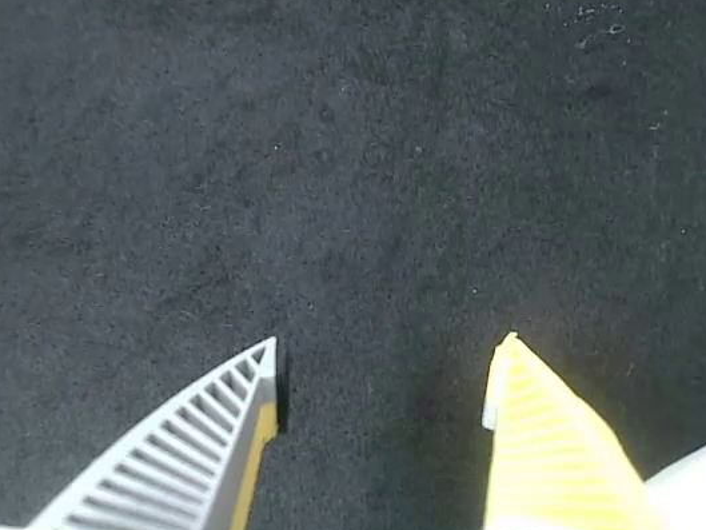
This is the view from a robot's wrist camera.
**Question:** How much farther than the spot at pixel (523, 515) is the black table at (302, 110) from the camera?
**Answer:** It's 4.4 inches deeper.

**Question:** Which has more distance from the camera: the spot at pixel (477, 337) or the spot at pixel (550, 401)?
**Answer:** The spot at pixel (477, 337) is deeper.

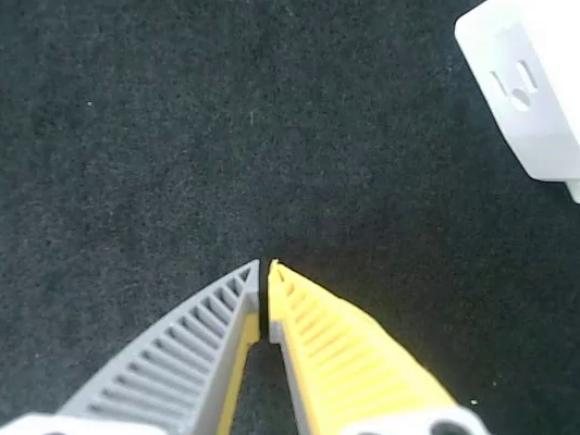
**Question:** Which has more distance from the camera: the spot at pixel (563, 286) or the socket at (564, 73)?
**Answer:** The spot at pixel (563, 286) is deeper.

